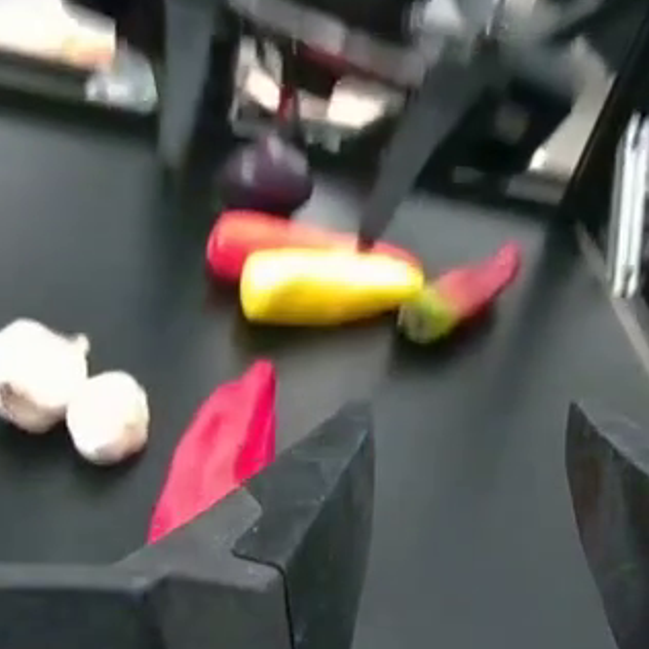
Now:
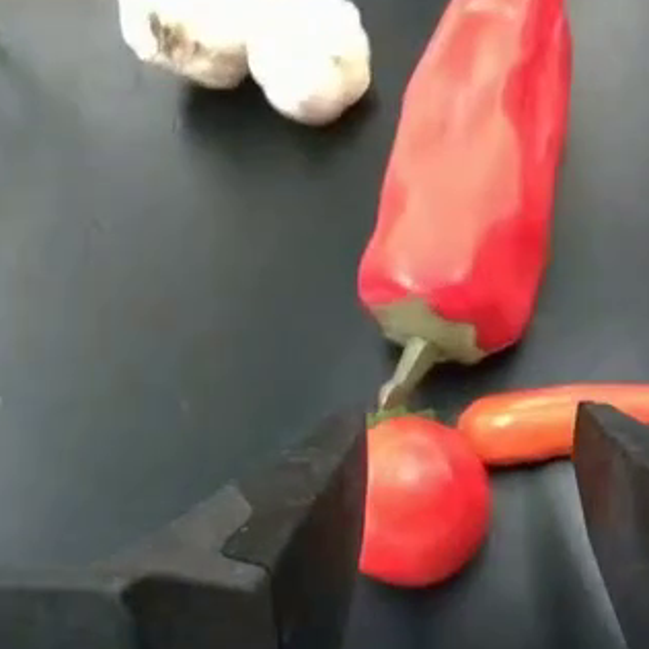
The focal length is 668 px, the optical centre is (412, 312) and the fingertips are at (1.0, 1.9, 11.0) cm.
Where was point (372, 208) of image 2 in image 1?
[144, 527]
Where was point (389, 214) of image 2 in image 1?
[160, 532]
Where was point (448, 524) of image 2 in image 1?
out of view
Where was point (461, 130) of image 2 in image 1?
[207, 481]
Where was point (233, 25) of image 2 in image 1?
[59, 395]
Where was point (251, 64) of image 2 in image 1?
[68, 419]
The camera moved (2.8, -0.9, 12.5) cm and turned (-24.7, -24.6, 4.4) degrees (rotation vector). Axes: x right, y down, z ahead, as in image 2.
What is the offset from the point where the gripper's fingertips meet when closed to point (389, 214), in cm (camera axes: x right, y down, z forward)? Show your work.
Same point in image 1: (160, 532)
Lens distortion: small
Corrected for the turn = (160, 532) rotated by (24.7, 24.6, -4.4) degrees = (471, 234)
Parallax in x = 471 - 389 = 82 px
Pixels from centre = 471 - 412 = 59 px
Depth = (focal length * move right - pixels from centre * move ahead) / parallax = (668 * 2.8 - 59 * 12.5) / 82 = (1870.4 - 737.5) / 82 = 1132.9 / 82 = 13.8 cm
Right of the camera = (x - centre x) * depth / focal length = (389 - 412) * 13.8 / 668 = -0.5 cm
Down from the camera = (y - centre y) * depth / focal length = (214 - 312) * 13.8 / 668 = -2.0 cm
From the fingertips = (right, down, depth) - fingertips = (-0.5, -2.0, 13.8) - (1.0, 1.9, 11.0) = (-1.5, -3.9, 2.8) cm
Is that point where the fingertips would close? no
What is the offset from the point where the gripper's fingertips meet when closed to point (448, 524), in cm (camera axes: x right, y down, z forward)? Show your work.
Same point in image 1: out of view, so can't triangulate
Estimated depth ≈ 12.3 cm
Right of the camera = (x - centre x) * depth / focal length = (448 - 412) * 12.3 / 668 = 0.7 cm
Down from the camera = (y - centre y) * depth / focal length = (524 - 312) * 12.3 / 668 = 3.9 cm
From the fingertips = (right, down, depth) - fingertips = (0.7, 3.9, 12.3) - (1.0, 1.9, 11.0) = (-0.3, 2.0, 1.3) cm
Is that point where the fingertips would close? no
